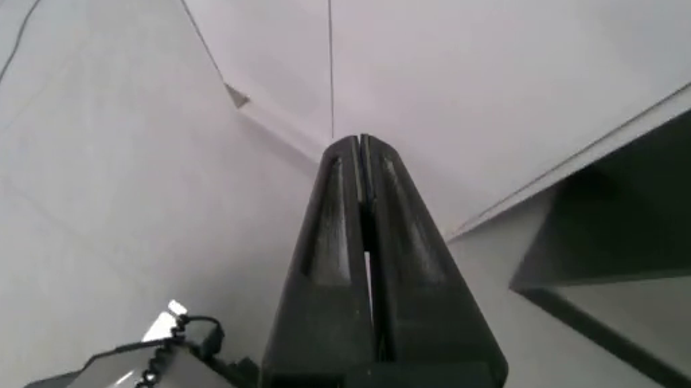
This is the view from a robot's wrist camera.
the white doors at (465, 42) depth ... 36 cm.
point-to-point distance the white doors at (465, 42)–the spot at (92, 212) ... 95 cm.
closer one (the spot at (293, 85), the spot at (92, 212)) ... The spot at (293, 85).
viewer distance to the spot at (477, 87) ... 40 cm.
the spot at (159, 155) depth from viewpoint ... 101 cm.
the spot at (481, 73) depth from viewpoint ... 38 cm.
